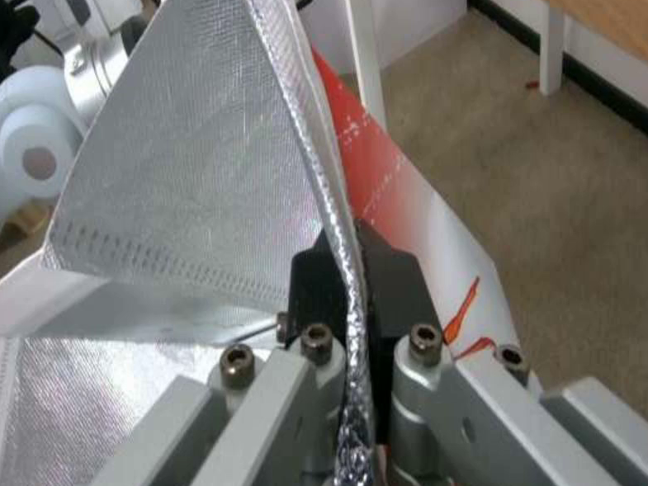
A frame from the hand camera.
point column 579, row 231 z-depth: 0.907 meters
point column 544, row 154 observed depth: 1.039 meters
farther object (point column 471, row 94 | point column 594, row 268): Point column 471, row 94
3D dist point column 40, row 322 to point column 321, row 8: 1.345 meters
